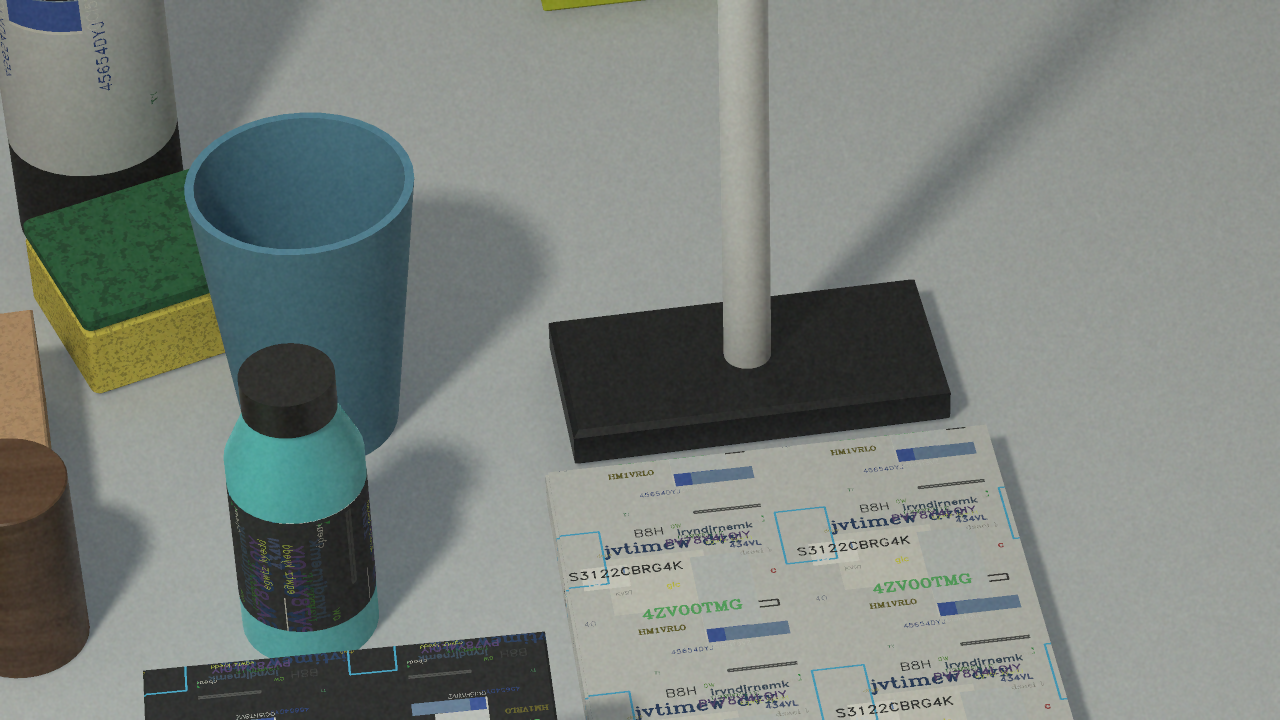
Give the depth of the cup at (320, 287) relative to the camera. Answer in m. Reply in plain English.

Roughly 1.43 meters from the viewpoint.

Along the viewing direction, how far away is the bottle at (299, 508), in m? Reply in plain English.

1.38 meters, roughly.

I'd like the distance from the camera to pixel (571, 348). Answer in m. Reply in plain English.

Looks like 1.51 meters.

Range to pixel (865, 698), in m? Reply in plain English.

Approximately 1.38 meters.

